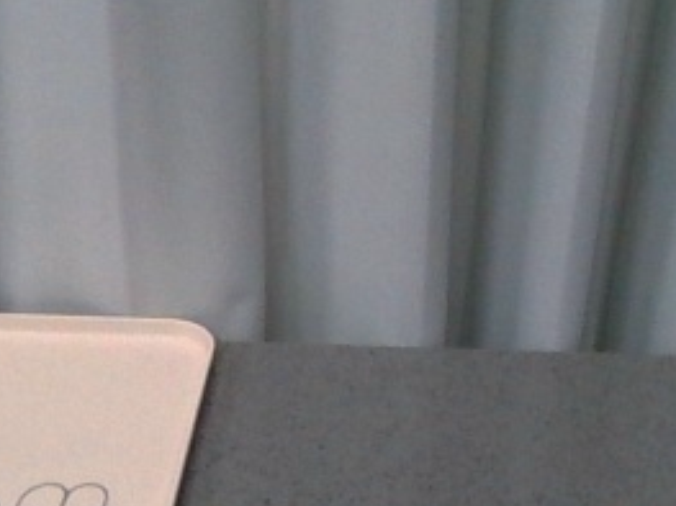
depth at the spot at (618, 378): 658 mm.
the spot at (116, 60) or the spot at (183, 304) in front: The spot at (116, 60).
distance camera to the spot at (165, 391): 628 mm.
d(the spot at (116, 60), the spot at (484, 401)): 298 mm.
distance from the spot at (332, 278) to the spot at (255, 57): 155 mm.
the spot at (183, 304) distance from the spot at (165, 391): 71 mm.
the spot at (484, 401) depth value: 630 mm.
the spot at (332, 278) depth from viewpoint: 680 mm.
